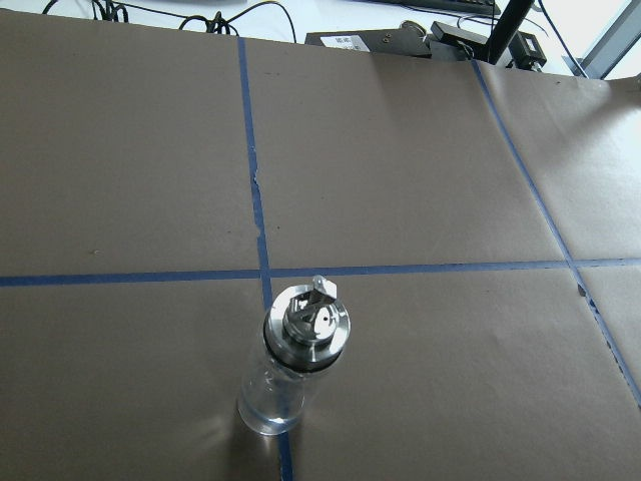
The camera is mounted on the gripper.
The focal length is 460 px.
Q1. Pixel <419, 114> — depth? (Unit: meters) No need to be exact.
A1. 0.70 meters.

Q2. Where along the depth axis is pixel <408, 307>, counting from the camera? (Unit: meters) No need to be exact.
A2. 0.50 meters.

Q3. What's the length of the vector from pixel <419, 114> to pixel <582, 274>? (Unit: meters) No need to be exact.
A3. 0.32 meters.

